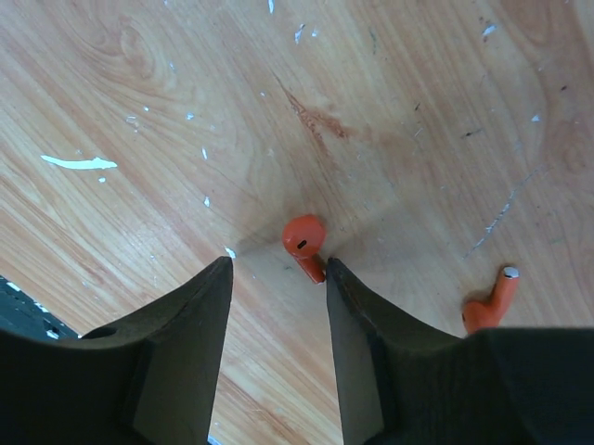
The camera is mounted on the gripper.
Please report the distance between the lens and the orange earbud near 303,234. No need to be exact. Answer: The camera is separated from the orange earbud near 303,234 by 5 inches.
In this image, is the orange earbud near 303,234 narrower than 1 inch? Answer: Yes.
